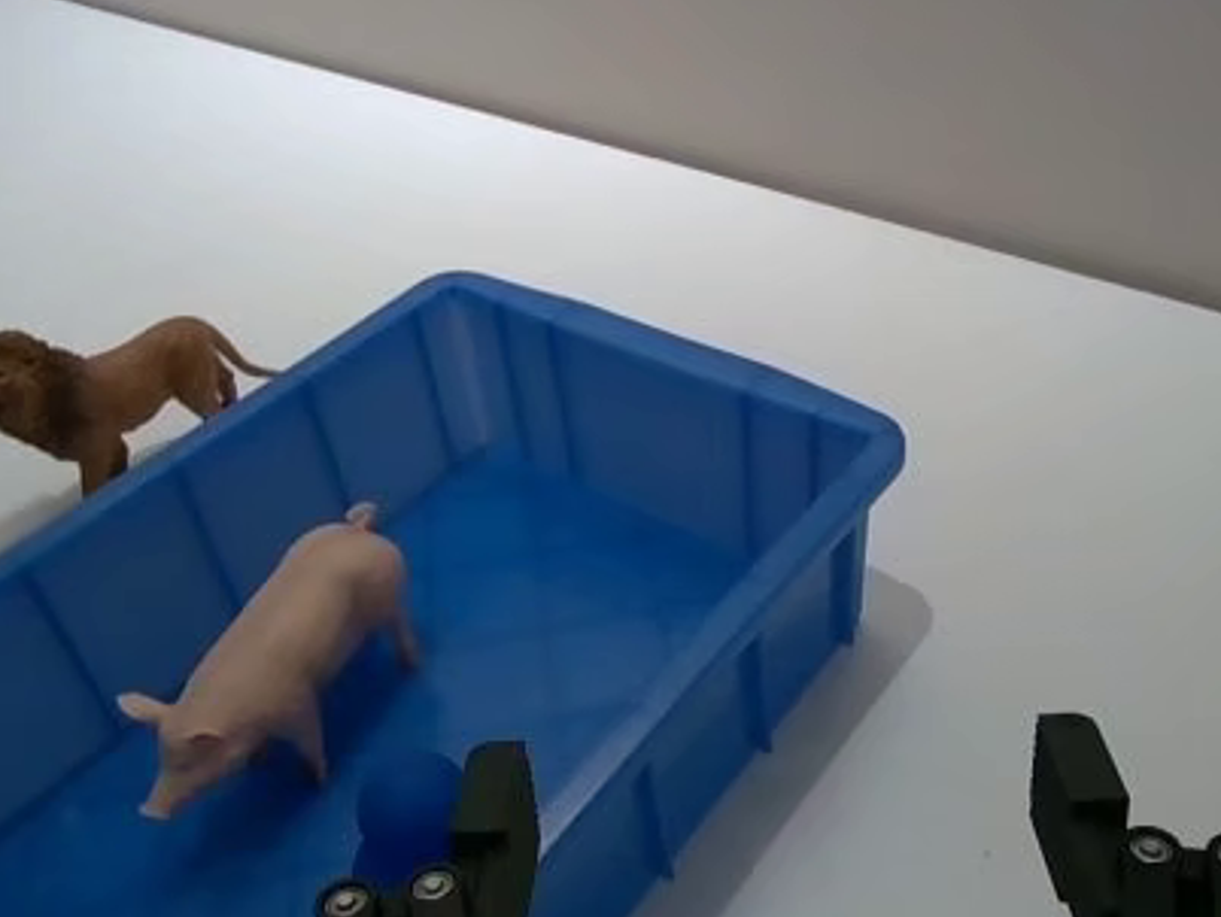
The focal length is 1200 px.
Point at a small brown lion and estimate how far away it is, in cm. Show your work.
Position in the image: (83, 390)
Edges: (5, 436), (195, 315)
Span in pixels = √((195 − 5)² + (436 − 315)²) = 225 px
Actual span ≈ 7.4 cm
Depth = focal length × actual span / span in pixels = 1200 × 7.4 / 225 = 39.5 cm
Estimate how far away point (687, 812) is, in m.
0.305
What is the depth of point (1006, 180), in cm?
53.2
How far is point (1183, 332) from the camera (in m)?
0.487
